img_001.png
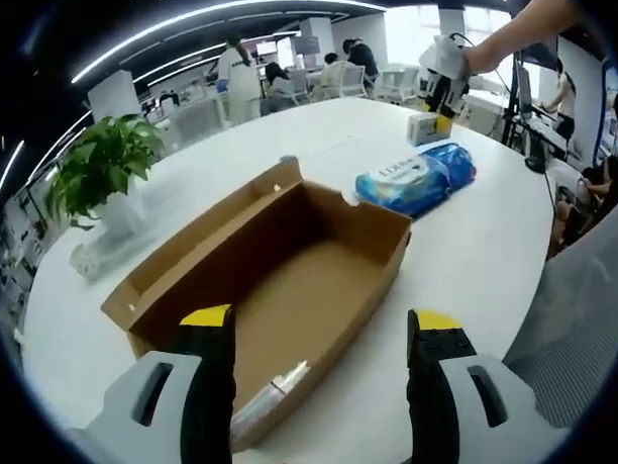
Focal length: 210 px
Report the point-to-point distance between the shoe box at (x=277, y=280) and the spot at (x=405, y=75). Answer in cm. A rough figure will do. 376 centimeters
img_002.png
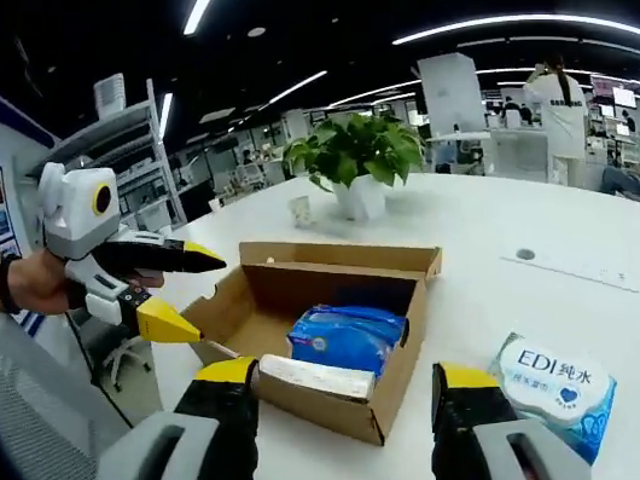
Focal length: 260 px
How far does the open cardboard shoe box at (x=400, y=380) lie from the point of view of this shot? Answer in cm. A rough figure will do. 20 centimeters
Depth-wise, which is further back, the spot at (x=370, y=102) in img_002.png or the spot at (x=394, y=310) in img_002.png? The spot at (x=370, y=102) in img_002.png
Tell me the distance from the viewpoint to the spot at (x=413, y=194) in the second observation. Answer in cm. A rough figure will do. 84 centimeters
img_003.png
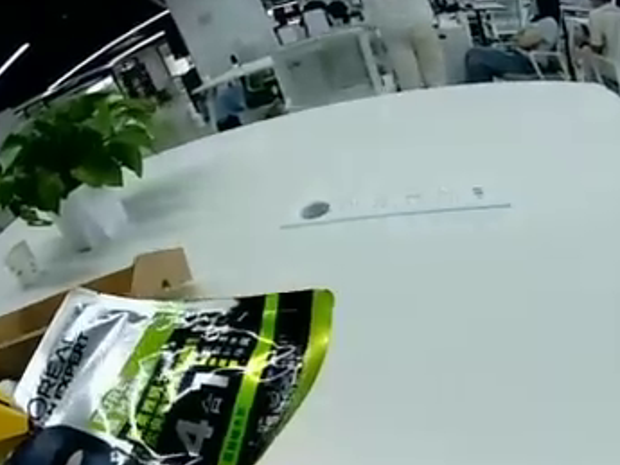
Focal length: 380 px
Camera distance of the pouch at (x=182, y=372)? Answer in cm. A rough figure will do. 14 centimeters
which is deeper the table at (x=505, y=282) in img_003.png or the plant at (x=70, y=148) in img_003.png The plant
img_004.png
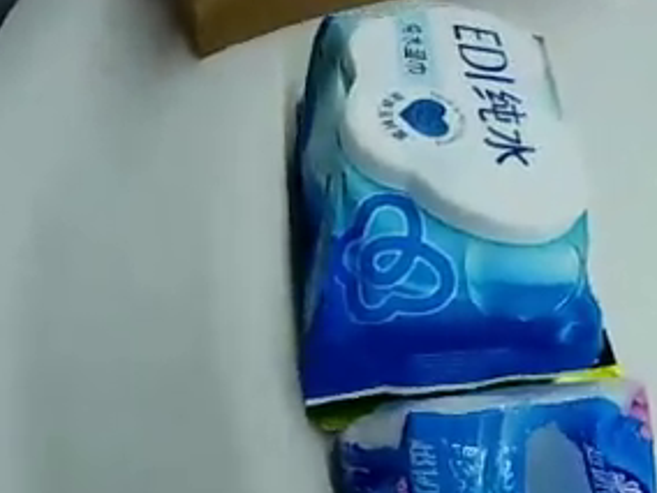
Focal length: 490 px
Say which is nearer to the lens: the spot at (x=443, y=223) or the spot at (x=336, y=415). The spot at (x=443, y=223)
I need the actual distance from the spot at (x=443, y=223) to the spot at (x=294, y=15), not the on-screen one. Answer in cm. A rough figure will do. 19 centimeters
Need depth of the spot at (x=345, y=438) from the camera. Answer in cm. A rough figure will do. 14 centimeters
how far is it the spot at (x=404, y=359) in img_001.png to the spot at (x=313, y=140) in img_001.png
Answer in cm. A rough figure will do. 60 centimeters
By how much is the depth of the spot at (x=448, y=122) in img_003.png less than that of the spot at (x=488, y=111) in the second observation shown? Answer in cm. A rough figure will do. 383 centimeters
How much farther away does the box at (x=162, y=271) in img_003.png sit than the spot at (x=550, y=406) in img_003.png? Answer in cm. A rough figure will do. 14 centimeters
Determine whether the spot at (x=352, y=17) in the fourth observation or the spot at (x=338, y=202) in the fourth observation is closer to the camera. The spot at (x=338, y=202) in the fourth observation
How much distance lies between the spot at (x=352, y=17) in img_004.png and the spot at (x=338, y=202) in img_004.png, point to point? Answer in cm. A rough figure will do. 9 centimeters
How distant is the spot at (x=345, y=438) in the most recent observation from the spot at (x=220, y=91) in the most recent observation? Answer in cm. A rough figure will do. 18 centimeters
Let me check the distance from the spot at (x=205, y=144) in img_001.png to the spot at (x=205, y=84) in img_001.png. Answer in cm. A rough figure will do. 572 centimeters
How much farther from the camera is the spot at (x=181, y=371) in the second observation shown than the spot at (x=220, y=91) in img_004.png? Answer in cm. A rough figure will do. 8 centimeters
